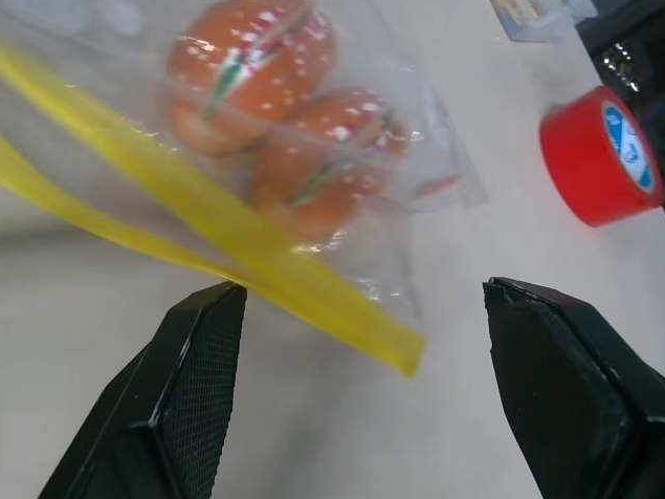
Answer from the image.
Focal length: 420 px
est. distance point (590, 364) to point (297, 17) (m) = 0.13
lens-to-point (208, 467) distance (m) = 0.07
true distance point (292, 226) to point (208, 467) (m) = 0.08
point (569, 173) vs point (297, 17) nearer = point (297, 17)
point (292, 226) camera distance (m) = 0.14
